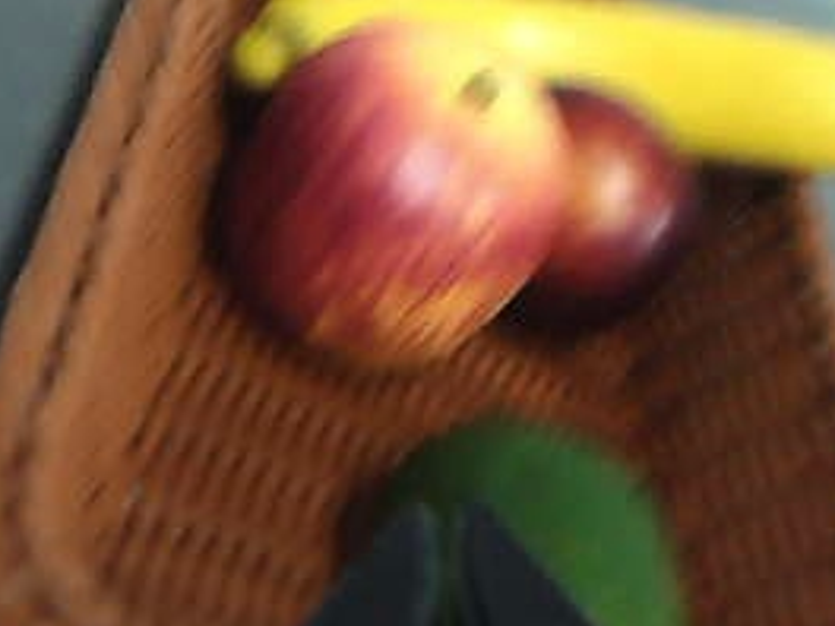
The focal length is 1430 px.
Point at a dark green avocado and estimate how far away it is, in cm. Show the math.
Position in the image: (567, 532)
Endpoints: (446, 436), (688, 614)
Size in the image = √((688 − 446)² + (614 − 436)²) = 300 px
Real size ≈ 5.4 cm
Distance from the camera = focal length × real size ÷ size in the image = 1430 × 5.4 ÷ 300 = 25.7 cm
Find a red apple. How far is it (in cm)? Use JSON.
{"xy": [393, 188], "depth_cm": 28.9}
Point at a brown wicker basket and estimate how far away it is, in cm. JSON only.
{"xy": [124, 485], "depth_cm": 27.0}
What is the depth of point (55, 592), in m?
0.19
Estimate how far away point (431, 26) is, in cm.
32.3
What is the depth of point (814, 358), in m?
0.35
